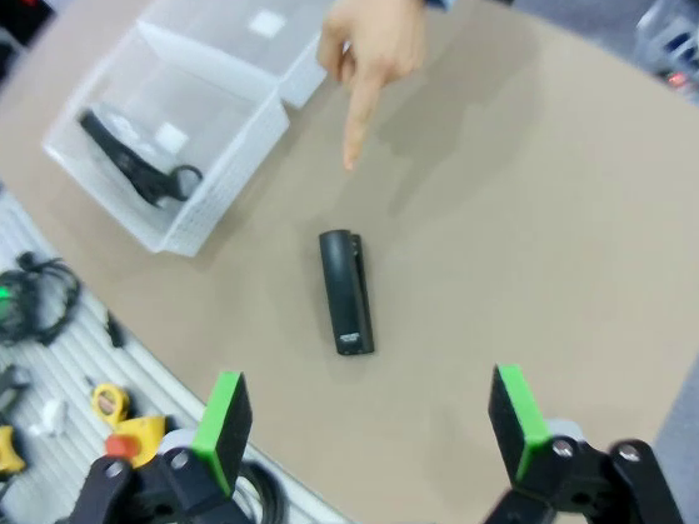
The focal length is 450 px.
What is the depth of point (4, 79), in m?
2.201
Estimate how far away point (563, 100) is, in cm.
45.9
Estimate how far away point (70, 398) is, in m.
0.628
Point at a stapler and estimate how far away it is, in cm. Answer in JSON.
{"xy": [344, 290], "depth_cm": 40.4}
